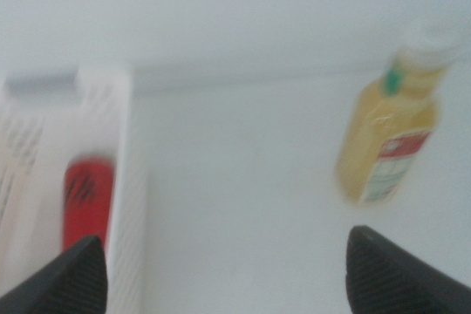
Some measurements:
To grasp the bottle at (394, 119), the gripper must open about 6.6 centimetres.
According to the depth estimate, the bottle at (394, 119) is 33.4 centimetres from the camera.
